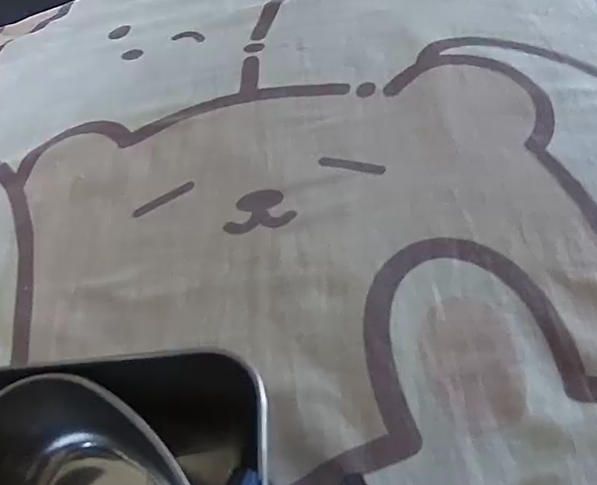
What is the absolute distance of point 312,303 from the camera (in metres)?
0.253

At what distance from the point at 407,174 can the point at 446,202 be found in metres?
0.027

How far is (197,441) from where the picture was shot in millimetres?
189

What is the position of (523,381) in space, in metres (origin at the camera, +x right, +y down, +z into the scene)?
(0.091, 0.053, 0.216)

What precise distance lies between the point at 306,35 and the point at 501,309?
24.4 centimetres

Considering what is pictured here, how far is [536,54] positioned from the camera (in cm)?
34.8

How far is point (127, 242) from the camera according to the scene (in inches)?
11.57

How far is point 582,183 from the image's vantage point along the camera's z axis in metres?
0.276

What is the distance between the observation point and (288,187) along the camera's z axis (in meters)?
0.299

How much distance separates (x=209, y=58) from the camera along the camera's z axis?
0.389m

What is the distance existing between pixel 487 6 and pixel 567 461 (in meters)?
0.329

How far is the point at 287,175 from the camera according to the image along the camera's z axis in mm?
305

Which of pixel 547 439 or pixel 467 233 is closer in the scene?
pixel 547 439

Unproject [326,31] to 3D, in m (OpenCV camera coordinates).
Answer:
(0.019, -0.150, 0.389)

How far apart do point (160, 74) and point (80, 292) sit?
180 millimetres

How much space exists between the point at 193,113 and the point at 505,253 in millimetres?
204

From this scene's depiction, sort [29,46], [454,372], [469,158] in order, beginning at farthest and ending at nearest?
[29,46] → [469,158] → [454,372]

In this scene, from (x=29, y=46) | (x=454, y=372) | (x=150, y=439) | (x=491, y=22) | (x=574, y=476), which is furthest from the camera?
(x=29, y=46)

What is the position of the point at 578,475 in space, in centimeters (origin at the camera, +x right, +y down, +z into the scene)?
(10.8, 8.4, 18.9)

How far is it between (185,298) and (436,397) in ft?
0.402

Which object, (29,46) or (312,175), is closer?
(312,175)

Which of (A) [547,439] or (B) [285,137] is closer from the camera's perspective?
(A) [547,439]

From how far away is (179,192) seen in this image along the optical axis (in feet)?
1.017
